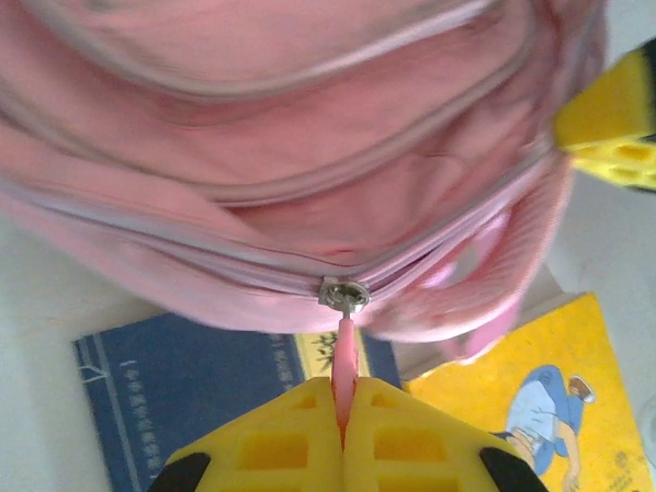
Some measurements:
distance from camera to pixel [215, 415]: 18.8 cm.
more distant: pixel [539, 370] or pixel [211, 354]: Pixel [539, 370].
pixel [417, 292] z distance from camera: 15.3 cm.
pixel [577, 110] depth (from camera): 16.7 cm.
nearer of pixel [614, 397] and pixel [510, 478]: Pixel [510, 478].
